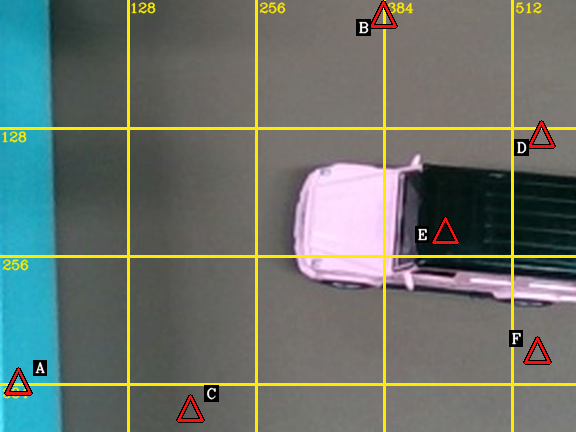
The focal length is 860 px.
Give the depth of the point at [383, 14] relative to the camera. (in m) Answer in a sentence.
Seen from the camera, the point at [383, 14] lies at a depth of 0.386 metres.
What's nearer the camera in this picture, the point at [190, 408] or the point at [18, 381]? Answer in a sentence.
Comparing how far the point at [190, 408] and the point at [18, 381] are from the camera, the nearer is the point at [18, 381].
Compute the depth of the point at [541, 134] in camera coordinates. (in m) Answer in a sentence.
The point at [541, 134] is at a depth of 0.373 metres.
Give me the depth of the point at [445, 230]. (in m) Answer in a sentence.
The image puts the point at [445, 230] at a depth of 0.322 metres.
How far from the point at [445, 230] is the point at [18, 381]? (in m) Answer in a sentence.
The estimated distance from the point at [445, 230] to the point at [18, 381] is 0.162 metres.
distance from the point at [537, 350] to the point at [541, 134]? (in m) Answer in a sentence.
The 3D distance between the point at [537, 350] and the point at [541, 134] comes to 0.094 metres.
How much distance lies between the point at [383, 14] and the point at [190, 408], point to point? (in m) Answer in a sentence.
The 3D distance between the point at [383, 14] and the point at [190, 408] comes to 0.191 metres.
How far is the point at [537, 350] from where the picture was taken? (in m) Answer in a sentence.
The estimated depth of the point at [537, 350] from the camera is 0.357 metres.
